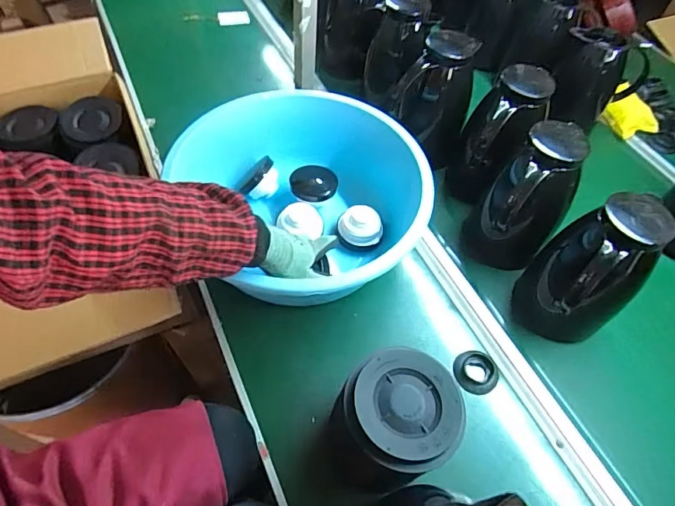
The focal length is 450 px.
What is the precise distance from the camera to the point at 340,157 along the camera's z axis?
0.77 meters

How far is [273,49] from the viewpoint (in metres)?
1.10

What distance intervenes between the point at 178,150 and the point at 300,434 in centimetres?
49.8

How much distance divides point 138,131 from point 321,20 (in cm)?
46.1

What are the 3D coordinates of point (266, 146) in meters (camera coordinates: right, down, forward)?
(-0.123, -0.183, 0.770)

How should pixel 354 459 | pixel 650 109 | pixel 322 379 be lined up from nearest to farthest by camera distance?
pixel 354 459
pixel 322 379
pixel 650 109

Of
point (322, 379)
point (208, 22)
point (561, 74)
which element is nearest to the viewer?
point (322, 379)

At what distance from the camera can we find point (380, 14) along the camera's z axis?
0.82 m

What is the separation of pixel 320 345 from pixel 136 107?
602 millimetres

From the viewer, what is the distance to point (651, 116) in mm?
938

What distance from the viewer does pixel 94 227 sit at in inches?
14.38

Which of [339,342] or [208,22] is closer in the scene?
[339,342]

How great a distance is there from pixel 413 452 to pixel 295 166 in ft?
1.70

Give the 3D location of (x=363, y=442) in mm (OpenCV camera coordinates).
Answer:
(25, 181, 428)

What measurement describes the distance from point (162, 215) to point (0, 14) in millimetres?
1996

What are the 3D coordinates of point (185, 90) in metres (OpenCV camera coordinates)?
(-0.380, -0.406, 1.120)

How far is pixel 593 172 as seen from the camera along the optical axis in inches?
38.02

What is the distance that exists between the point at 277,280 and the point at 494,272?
1.291 feet

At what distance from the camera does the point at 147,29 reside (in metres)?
1.18

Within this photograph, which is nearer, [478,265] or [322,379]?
[322,379]

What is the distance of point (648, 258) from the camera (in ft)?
1.74

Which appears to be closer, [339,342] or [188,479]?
[188,479]

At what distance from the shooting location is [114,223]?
0.37m
